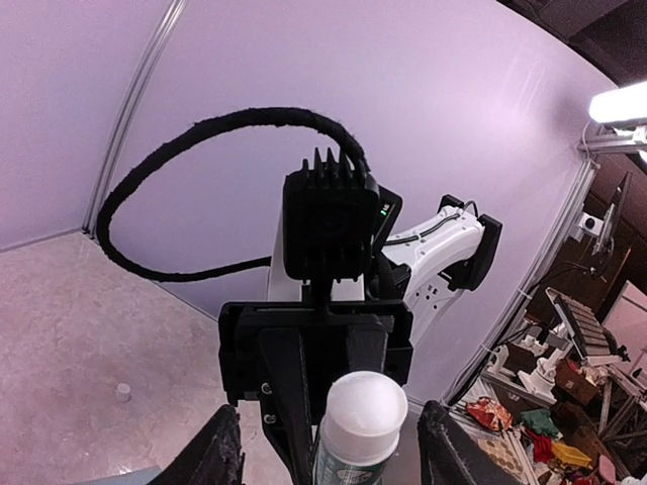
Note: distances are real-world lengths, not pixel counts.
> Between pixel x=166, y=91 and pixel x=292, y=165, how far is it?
approx. 14.3 inches
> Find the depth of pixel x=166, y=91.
approx. 29.0 inches
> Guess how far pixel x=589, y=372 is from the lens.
approx. 97.6 inches
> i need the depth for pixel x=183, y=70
approx. 28.4 inches
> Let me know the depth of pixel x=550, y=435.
approx. 87.5 inches
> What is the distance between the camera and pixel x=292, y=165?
approx. 28.9 inches
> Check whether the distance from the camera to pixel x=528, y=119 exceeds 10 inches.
yep
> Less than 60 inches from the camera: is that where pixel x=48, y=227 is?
yep
